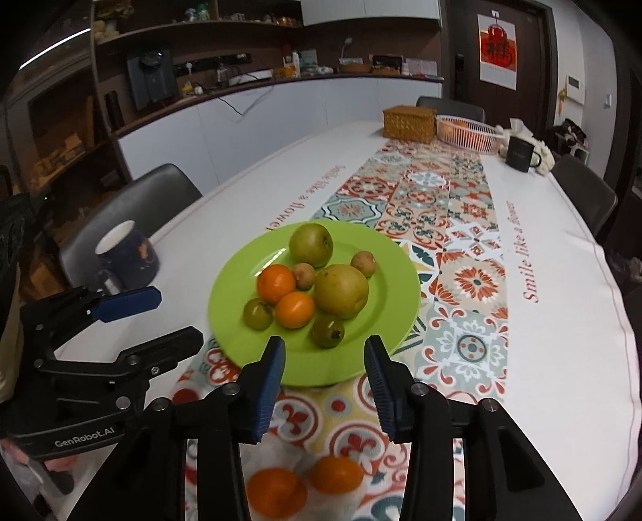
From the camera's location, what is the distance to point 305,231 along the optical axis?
0.260m

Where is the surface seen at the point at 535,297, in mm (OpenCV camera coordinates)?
(261, 26, 224)

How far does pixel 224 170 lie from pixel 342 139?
652 mm

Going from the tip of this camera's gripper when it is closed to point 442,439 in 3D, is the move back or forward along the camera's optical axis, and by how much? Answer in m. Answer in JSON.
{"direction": "back", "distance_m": 0.075}

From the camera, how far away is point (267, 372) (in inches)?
3.67

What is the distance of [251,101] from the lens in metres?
1.012

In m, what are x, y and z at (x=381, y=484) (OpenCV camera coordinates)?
(0.041, 0.152, 0.129)

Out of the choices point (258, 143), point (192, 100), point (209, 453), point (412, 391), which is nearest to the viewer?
point (209, 453)

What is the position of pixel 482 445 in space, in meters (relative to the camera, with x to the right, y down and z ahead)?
(0.049, 0.052, 0.051)

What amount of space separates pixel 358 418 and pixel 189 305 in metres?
0.229

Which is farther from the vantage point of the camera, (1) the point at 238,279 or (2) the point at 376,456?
(1) the point at 238,279

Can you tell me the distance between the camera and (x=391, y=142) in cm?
65.8

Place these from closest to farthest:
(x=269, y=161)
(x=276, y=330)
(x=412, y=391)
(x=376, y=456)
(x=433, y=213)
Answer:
(x=412, y=391), (x=376, y=456), (x=276, y=330), (x=433, y=213), (x=269, y=161)

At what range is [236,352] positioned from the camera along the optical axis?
200 millimetres

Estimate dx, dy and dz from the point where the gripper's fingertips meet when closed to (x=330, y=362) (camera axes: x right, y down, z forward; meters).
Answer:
(0.004, 0.033, 0.062)

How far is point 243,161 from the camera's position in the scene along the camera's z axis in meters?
1.140

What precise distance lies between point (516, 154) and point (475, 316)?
2.050ft

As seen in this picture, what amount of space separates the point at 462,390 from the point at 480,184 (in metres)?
0.457

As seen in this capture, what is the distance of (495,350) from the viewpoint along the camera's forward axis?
0.191 metres

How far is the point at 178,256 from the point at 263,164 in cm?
36.9

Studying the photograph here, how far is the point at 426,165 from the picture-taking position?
20.02 inches

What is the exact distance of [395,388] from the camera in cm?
8.3

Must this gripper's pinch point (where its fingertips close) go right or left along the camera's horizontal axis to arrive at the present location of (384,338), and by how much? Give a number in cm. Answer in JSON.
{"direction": "right", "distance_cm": 4.9}

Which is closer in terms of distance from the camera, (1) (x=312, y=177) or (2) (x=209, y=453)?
(2) (x=209, y=453)

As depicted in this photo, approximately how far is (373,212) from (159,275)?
13.63 inches

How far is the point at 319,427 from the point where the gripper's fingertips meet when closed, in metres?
0.090

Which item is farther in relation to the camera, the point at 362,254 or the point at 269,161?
the point at 269,161
